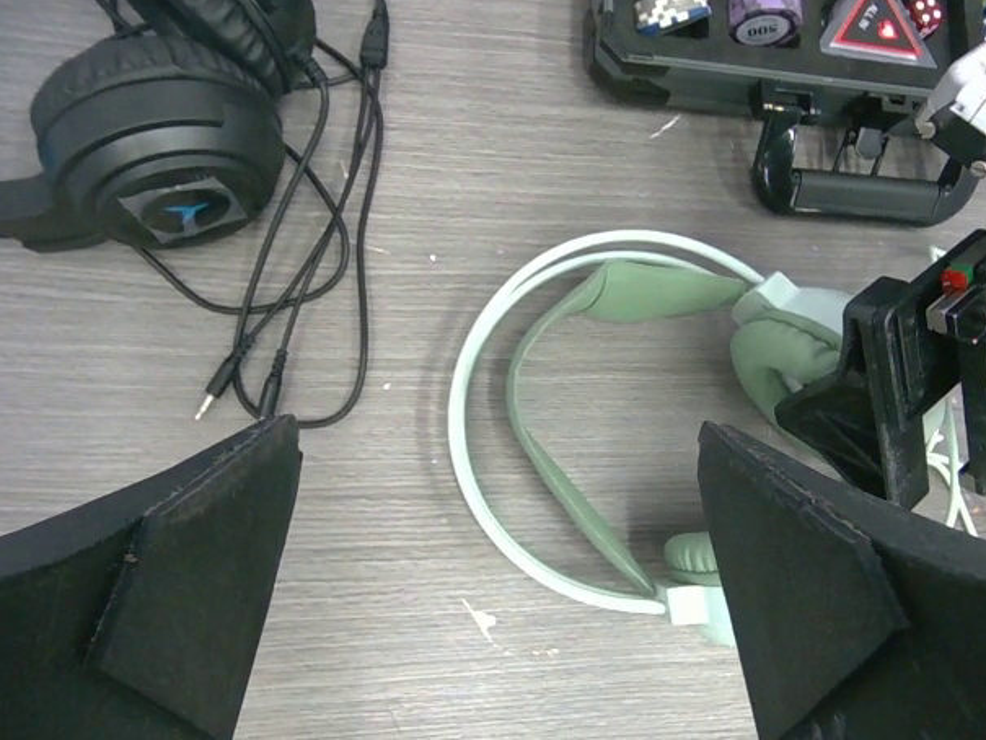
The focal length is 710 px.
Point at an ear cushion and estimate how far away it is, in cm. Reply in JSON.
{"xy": [140, 59], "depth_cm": 27.1}
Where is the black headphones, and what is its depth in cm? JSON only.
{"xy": [155, 121], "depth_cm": 26.9}
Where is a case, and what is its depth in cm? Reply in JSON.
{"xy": [789, 87], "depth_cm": 37.6}
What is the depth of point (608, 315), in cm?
37.7
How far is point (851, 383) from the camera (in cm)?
26.2
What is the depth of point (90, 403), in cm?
34.1
